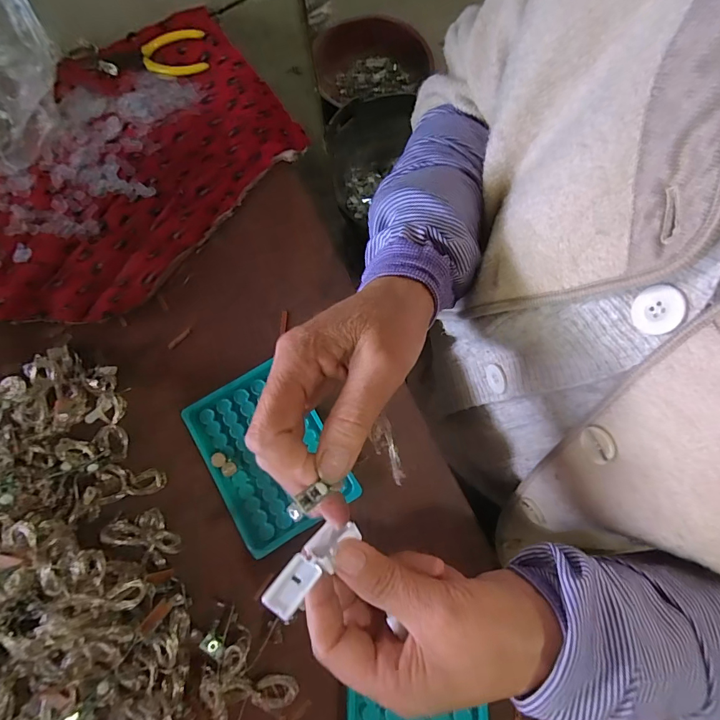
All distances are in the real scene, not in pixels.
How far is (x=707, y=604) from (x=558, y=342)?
167 mm

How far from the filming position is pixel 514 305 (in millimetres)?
249

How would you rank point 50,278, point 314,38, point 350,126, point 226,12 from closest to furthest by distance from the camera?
point 50,278 → point 226,12 → point 350,126 → point 314,38

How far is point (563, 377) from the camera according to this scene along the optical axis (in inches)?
9.96

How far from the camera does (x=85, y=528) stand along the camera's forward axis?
31.9 cm

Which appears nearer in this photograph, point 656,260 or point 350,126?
point 656,260

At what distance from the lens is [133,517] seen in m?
0.325

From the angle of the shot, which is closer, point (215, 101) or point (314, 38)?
point (215, 101)

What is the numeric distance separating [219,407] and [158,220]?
183 mm

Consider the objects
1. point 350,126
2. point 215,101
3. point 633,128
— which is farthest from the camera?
point 350,126

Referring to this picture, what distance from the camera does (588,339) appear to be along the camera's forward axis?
8.96 inches

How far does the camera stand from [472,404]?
35.2cm

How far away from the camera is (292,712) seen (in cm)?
28.5

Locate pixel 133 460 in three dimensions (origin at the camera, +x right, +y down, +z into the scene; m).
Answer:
(-0.181, 0.082, 0.336)

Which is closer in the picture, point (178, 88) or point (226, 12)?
point (178, 88)

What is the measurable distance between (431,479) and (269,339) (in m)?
0.183

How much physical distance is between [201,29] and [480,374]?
46.1 centimetres

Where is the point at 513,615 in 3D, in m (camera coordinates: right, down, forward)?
(0.076, 0.125, 0.189)

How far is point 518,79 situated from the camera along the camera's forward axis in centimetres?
22.6

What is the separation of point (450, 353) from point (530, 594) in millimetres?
211

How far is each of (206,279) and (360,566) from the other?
0.280 m

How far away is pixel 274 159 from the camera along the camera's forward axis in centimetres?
39.6

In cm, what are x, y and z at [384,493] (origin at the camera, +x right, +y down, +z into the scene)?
(2.1, 10.8, 32.1)
